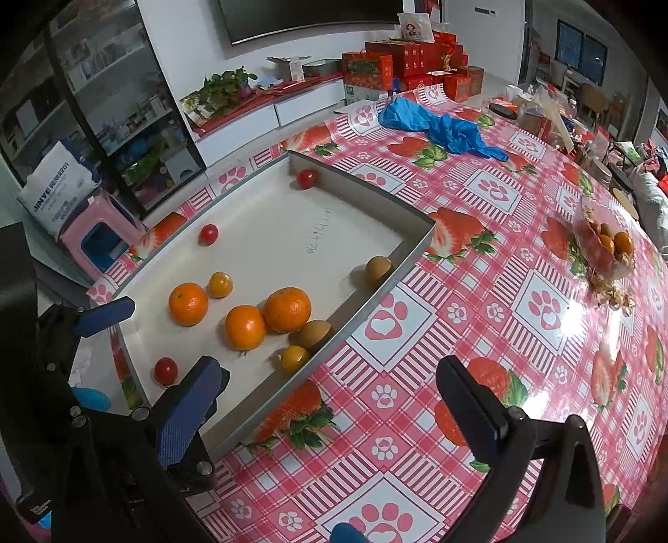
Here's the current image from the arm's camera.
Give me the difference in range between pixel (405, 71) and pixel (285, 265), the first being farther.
approx. 1.071 metres
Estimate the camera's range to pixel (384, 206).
approx. 0.249 metres
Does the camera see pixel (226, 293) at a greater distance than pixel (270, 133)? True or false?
false
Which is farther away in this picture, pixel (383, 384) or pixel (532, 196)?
pixel (532, 196)
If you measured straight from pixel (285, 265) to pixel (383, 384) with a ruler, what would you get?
approx. 0.143 metres
